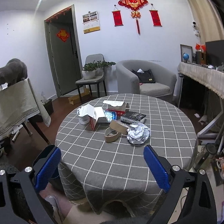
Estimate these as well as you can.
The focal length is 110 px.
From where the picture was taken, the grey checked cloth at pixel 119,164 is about 212 mm away.
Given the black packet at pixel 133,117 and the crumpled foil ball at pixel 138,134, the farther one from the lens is the black packet.
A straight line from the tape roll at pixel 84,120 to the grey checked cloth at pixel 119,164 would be 214 mm long.
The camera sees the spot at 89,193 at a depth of 176 mm.
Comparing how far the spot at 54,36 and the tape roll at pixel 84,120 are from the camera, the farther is the spot at 54,36.
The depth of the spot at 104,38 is 1516 mm.
